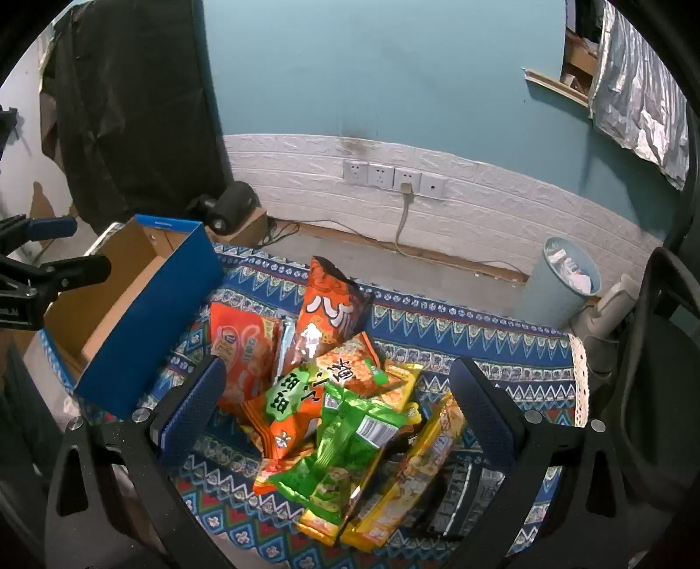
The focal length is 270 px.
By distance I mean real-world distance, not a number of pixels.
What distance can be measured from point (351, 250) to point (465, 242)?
1.402 ft

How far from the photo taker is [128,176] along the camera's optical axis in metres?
0.581

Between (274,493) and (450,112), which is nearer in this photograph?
(274,493)

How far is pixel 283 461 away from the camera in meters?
0.219

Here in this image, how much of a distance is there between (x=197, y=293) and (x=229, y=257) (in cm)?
10.7

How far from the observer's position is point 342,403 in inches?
8.57

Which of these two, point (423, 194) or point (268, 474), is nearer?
point (268, 474)

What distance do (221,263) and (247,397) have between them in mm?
269

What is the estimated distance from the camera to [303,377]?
0.249 m

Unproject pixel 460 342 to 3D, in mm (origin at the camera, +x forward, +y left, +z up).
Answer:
(349, -172, -84)

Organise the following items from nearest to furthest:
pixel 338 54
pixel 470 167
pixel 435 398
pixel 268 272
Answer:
pixel 435 398, pixel 268 272, pixel 338 54, pixel 470 167

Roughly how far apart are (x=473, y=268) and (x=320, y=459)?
0.932 meters

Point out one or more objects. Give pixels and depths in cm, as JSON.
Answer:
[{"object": "tall orange bag", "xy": [329, 320], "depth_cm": 30.2}, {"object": "pale blue bin", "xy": [563, 285], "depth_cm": 54.4}, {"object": "patterned cloth", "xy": [482, 346], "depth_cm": 34.1}, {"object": "orange packet", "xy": [243, 351], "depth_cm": 31.8}]

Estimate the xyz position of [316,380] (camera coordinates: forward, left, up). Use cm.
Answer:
(24.4, 2.1, -9.2)

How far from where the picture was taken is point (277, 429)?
22.5 cm

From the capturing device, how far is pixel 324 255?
101.8 cm

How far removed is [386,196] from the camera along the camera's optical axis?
0.871 meters

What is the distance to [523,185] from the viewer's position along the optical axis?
0.641 m
